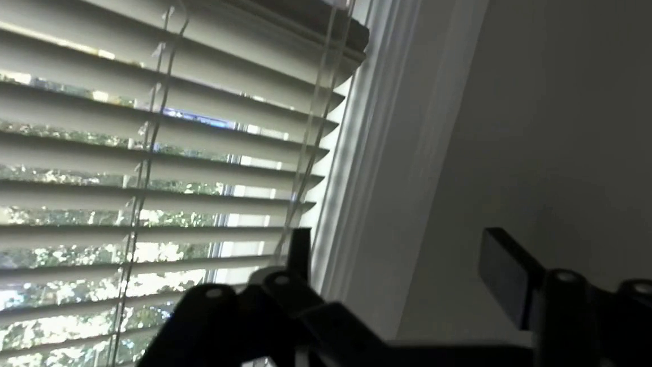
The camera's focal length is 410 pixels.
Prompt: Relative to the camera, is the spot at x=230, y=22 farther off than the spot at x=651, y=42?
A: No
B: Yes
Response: A

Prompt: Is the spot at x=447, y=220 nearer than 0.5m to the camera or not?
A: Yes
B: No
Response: A

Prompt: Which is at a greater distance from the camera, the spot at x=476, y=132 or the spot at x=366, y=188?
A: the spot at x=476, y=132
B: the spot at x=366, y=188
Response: A

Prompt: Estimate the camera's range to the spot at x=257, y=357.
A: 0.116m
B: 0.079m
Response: A

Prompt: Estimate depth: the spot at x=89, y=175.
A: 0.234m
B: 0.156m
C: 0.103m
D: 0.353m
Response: A

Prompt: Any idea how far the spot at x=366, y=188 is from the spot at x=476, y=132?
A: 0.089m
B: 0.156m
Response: B

